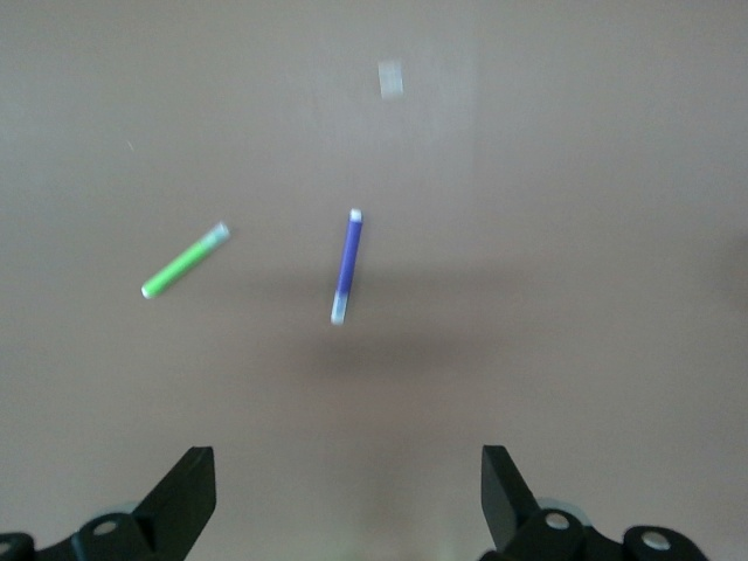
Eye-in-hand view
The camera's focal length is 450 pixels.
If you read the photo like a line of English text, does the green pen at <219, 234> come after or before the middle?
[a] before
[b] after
[a] before
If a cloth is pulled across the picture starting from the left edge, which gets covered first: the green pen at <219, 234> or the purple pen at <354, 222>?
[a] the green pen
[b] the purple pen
[a] the green pen
